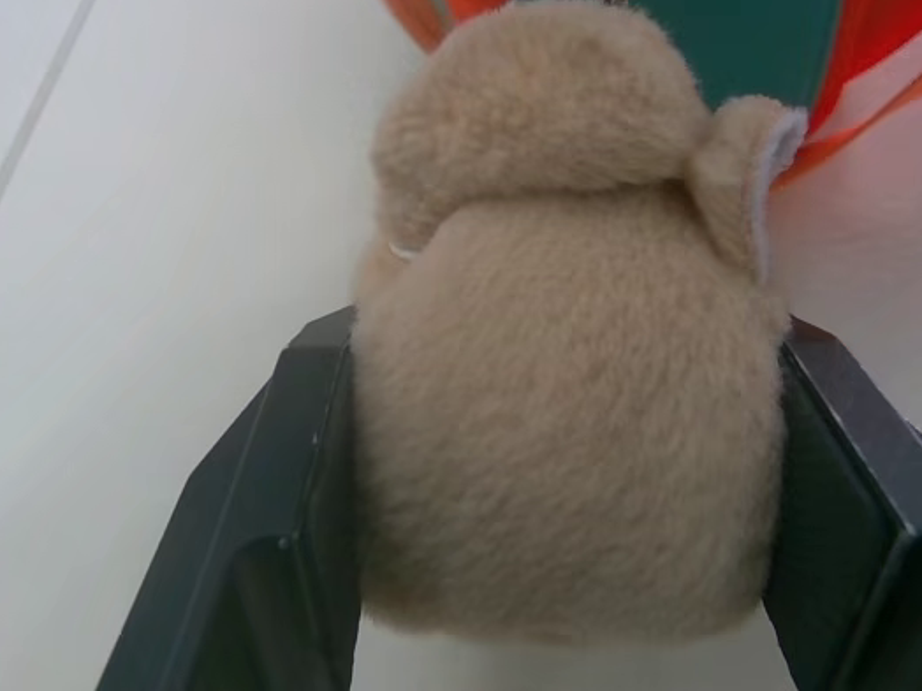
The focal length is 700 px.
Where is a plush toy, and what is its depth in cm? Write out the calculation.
Pixel: (574, 322)
Edges: (550, 642), (593, 0)
Size in the image = sqrt((593 - 550)^2 + (642 - 0)^2) = 643 px
True size: about 6.9 cm
Distance = focal length * true size / size in the image = 700 * 6.9 / 643 = 7.5 cm
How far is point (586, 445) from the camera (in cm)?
6.5
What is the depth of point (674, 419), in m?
0.066
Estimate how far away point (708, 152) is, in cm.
7.4
